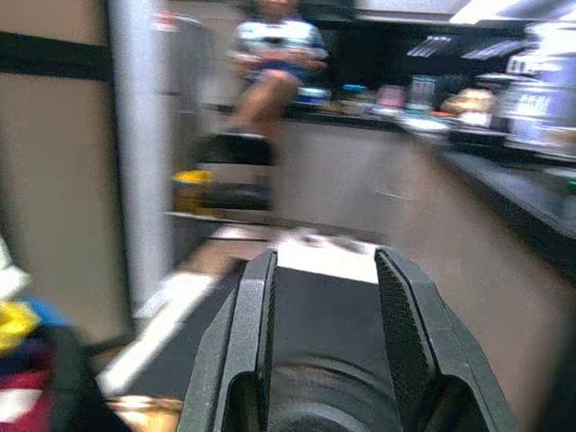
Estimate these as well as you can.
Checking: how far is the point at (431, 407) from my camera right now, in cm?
8 cm
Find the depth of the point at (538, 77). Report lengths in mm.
1154 mm
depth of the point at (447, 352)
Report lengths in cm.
7 cm
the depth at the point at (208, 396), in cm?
6 cm
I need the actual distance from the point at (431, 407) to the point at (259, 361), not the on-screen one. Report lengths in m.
0.04 m
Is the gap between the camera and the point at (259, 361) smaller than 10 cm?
yes
